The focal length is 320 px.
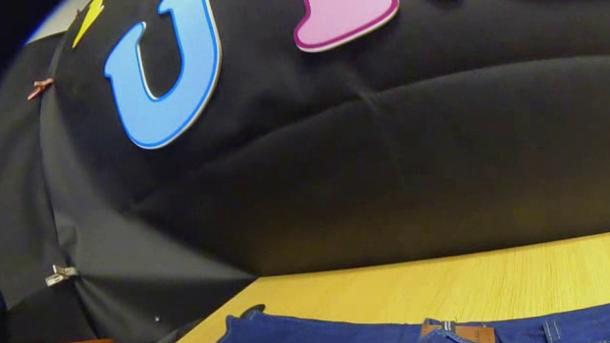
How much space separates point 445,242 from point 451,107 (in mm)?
199

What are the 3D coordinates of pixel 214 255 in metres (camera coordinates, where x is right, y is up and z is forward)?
(-0.212, -0.193, 0.666)

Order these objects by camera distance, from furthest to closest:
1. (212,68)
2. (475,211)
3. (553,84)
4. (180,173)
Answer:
(180,173) > (212,68) > (475,211) > (553,84)

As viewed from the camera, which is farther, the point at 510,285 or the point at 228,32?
the point at 228,32

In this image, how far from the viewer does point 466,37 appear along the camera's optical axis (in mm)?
267

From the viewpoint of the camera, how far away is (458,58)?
279 mm

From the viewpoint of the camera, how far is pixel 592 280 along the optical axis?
0.18 m

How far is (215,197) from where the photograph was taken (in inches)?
22.38

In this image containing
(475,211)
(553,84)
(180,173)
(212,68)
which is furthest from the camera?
(180,173)

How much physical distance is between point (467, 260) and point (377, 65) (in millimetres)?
294

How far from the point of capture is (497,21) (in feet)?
0.80

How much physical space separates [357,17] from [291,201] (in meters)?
0.30

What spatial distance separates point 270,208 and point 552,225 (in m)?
0.41

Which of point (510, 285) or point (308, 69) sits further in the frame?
point (308, 69)

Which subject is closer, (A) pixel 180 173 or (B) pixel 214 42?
(B) pixel 214 42

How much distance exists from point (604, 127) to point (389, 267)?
0.35 meters

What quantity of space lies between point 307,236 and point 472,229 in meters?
0.25

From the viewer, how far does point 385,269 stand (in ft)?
1.36

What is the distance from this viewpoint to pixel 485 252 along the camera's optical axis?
340 mm

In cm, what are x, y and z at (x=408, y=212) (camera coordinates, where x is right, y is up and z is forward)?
(13.0, -5.7, 37.6)

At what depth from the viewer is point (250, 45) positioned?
40.5 centimetres

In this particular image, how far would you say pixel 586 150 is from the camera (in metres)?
0.23

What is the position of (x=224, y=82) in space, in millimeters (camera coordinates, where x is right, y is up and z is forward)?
(-129, 151, 447)
